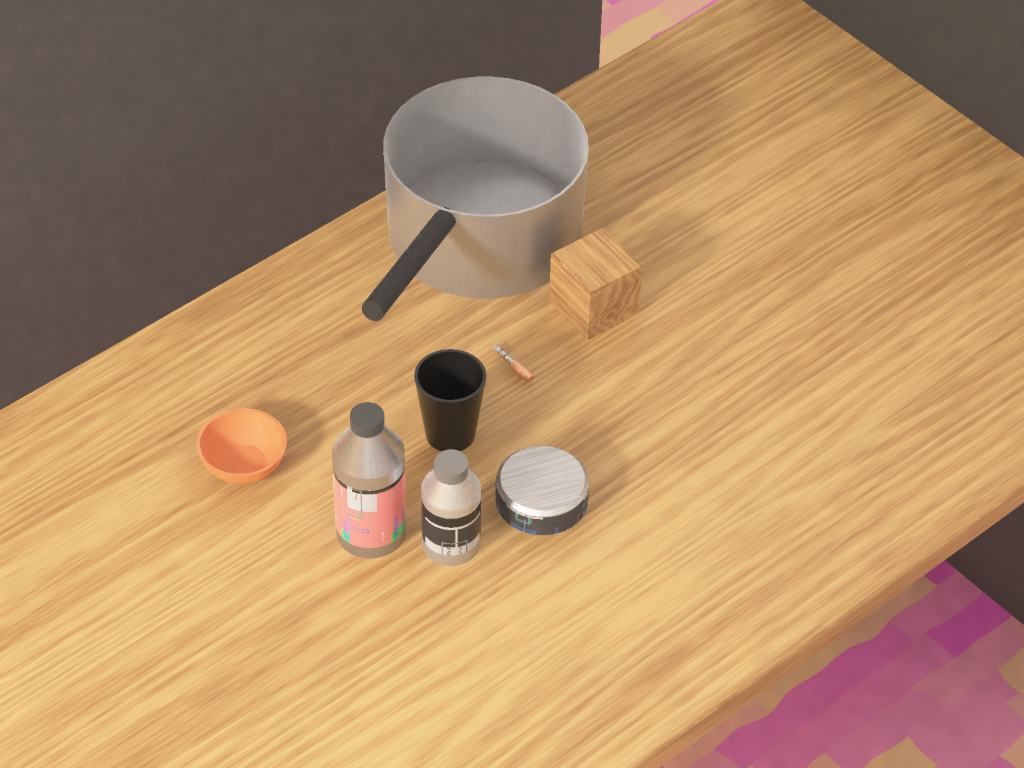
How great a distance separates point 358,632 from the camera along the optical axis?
2.503 meters

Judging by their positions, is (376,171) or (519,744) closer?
(519,744)

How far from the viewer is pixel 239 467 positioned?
2.625 meters

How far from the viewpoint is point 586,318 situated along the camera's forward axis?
8.948 feet

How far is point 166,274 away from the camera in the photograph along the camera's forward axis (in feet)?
10.432

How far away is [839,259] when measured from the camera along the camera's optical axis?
2825 mm

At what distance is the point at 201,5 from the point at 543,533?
742 mm

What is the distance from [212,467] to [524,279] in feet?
1.259

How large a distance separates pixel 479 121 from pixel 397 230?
0.163 metres

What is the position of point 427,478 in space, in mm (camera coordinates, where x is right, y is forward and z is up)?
(-75, 2511, -84)

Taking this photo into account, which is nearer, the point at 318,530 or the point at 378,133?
the point at 318,530

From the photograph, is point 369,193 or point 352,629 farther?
point 369,193

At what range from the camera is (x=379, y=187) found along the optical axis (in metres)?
3.355

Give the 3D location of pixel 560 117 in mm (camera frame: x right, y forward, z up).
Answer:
(48, 2818, 265)

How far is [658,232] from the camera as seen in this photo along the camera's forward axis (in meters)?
2.847

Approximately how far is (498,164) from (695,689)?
67.9 cm

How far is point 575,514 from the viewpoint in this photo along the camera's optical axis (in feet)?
8.440
